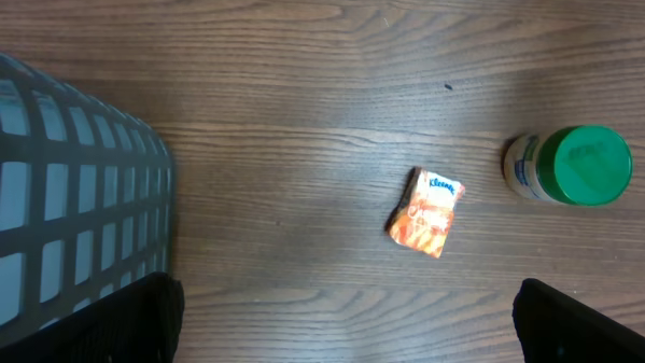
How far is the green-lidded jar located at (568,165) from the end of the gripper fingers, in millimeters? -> 256 mm
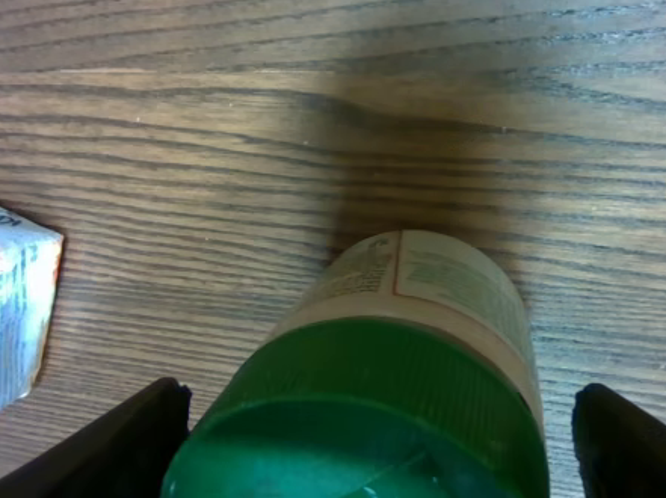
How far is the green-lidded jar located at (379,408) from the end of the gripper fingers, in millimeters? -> 30 mm
